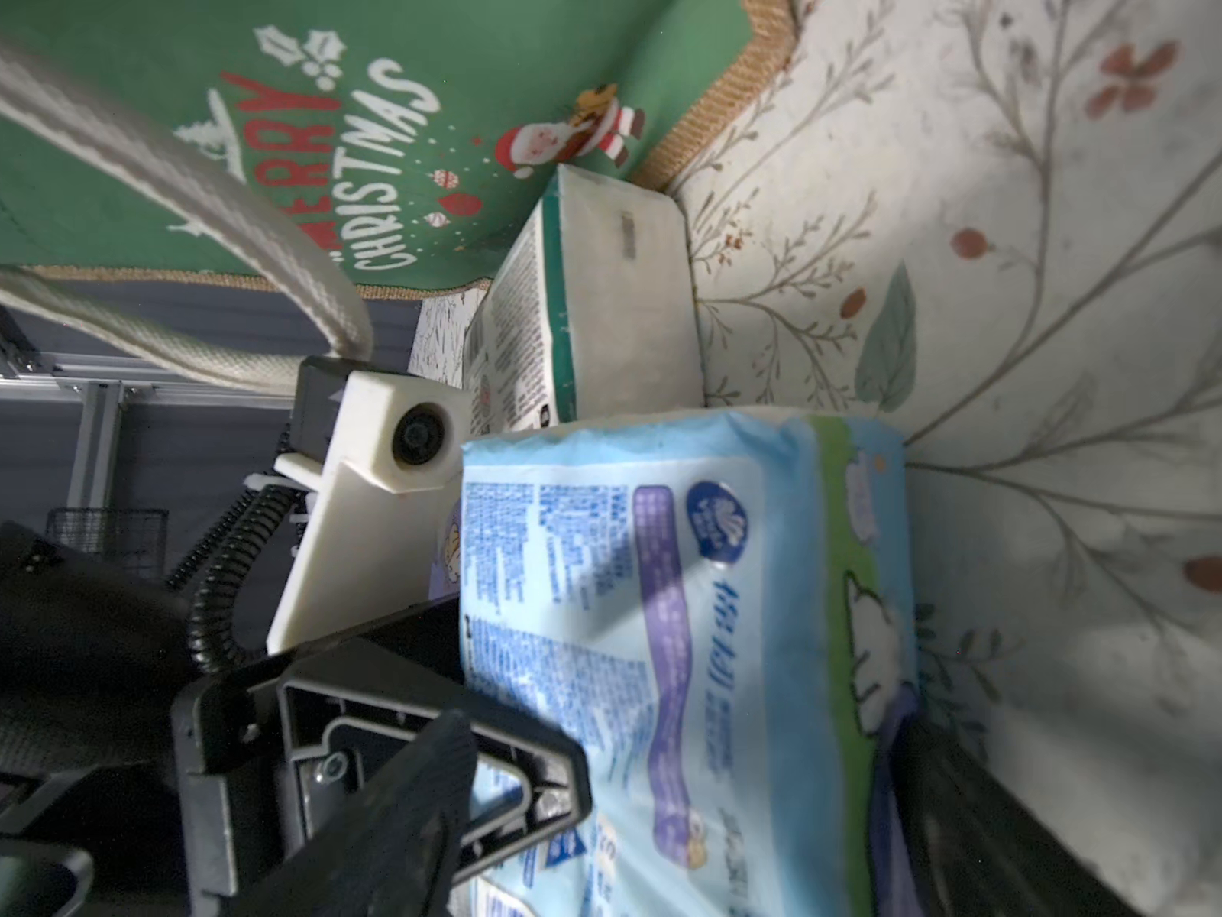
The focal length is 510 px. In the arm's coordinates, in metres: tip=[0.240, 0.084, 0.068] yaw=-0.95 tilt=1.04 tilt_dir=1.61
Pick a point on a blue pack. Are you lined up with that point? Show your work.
Blue pack: at (687, 594)
Going straight down, the gripper lands at: (691, 743)
Gap right in the image ≈ 0.003 m
Gap up in the image ≈ 0.026 m
Image right, in the arm's axes = (cos(yaw), sin(yaw)) = (cos(-0.95), sin(-0.95)) = (0.582, -0.813)
Image up, in the arm's axes = (-sin(yaw), cos(yaw)) = (0.813, 0.582)
Move = gap right × image right + gap up × image up = 0.003 × (0.582, -0.813) + 0.026 × (0.813, 0.582) = (0.023, 0.013) m
New position = tip + move = (0.240, 0.084) + (0.023, 0.013) = (0.263, 0.097) m
Distance to move = √(0.023² + 0.013²) = 0.026 m
Lined up (within 0.02 m)? 0.026 ≥ 0.02, so no
